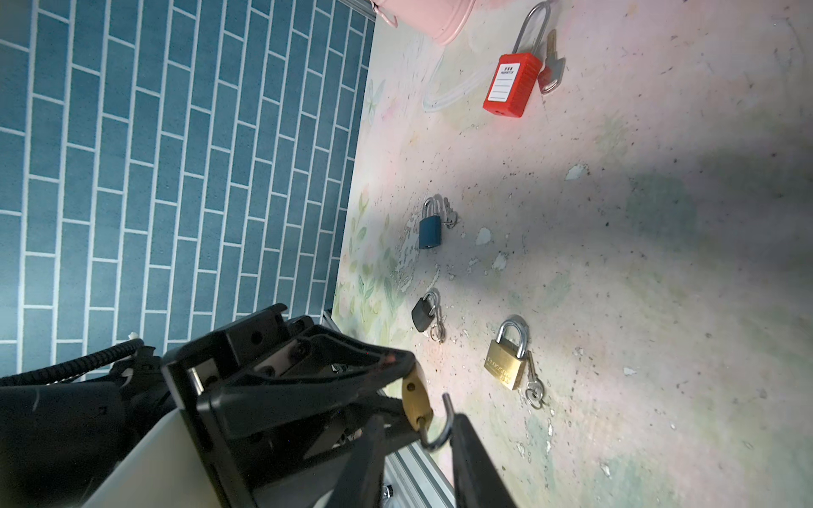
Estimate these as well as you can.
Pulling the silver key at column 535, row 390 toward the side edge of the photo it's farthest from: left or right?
Left
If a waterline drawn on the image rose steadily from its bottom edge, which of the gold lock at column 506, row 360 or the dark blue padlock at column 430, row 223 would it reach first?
The gold lock
